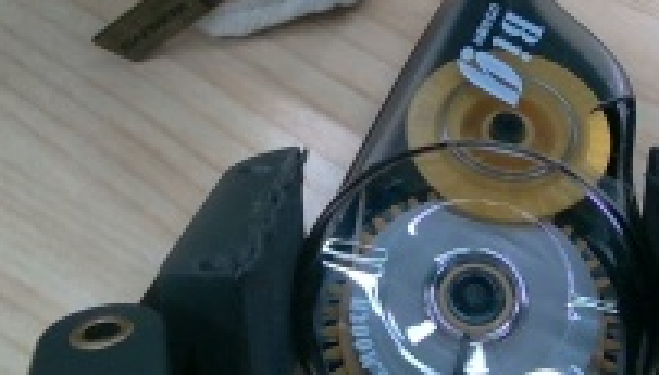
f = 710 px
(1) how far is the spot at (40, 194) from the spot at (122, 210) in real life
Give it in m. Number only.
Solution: 0.015
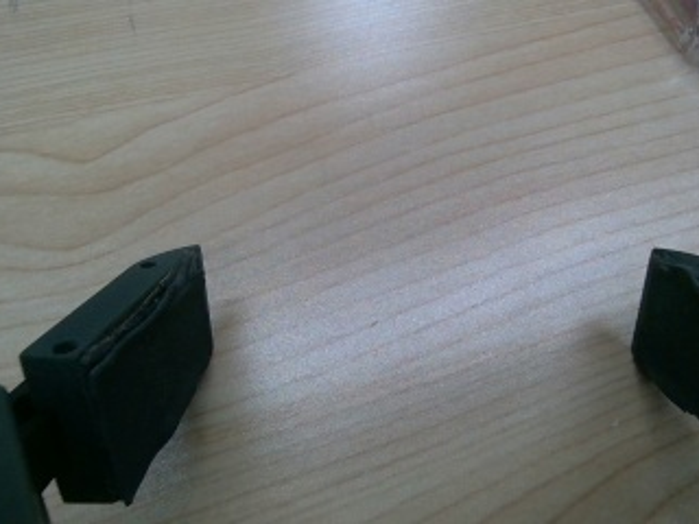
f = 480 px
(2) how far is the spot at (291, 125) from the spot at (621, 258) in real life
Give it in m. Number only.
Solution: 0.087
